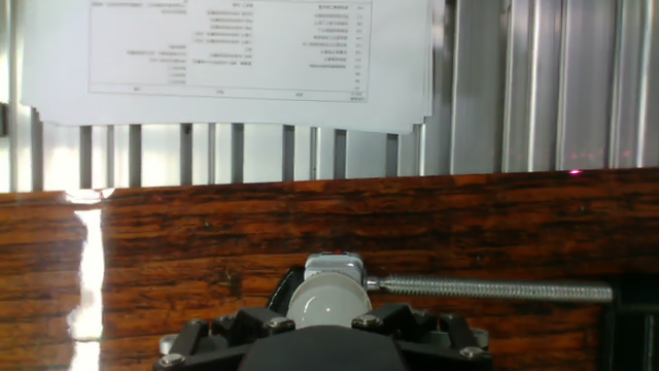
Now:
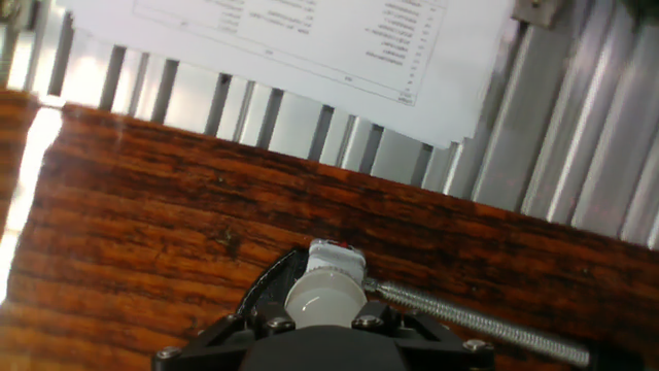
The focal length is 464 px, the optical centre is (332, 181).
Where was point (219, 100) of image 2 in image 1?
[187, 149]
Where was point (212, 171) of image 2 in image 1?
[197, 218]
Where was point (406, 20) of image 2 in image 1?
[337, 24]
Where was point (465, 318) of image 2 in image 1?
[476, 289]
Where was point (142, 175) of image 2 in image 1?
[134, 240]
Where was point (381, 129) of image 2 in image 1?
[344, 132]
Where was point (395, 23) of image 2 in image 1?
[329, 30]
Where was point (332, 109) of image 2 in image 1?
[292, 127]
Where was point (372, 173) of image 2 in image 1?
[347, 176]
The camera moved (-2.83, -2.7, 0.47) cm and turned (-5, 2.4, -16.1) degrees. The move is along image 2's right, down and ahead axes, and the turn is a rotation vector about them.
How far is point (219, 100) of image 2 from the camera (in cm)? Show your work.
Match in image 1: (187, 149)
Lens distortion: small
Without the rotation = (187, 149) rotated by (5, -2.4, 16.1) degrees = (184, 65)
Parallax in x = 184 - 219 = -35 px
Pixels from centre = 184 - 332 = -148 px
Depth = (focal length * move right - pixels from centre * move ahead) / parallax = (464 * (-2.83) - (-148) * 0.47) / (-35) = (-1313.12 - (-69.56)) / (-35) = -1243.56 / (-35) = 35.5 cm
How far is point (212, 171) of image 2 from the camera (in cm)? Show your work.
Match in image 1: (197, 218)
Lens distortion: small
Without the rotation = (197, 218) rotated by (5, -2.4, 16.1) degrees = (176, 136)
Parallax in x = 176 - 212 = -36 px
Pixels from centre = 176 - 332 = -156 px
Depth = (focal length * move right - pixels from centre * move ahead) / parallax = (464 * (-2.83) - (-156) * 0.47) / (-36) = (-1313.12 - (-73.32)) / (-36) = -1239.8 / (-36) = 34.4 cm
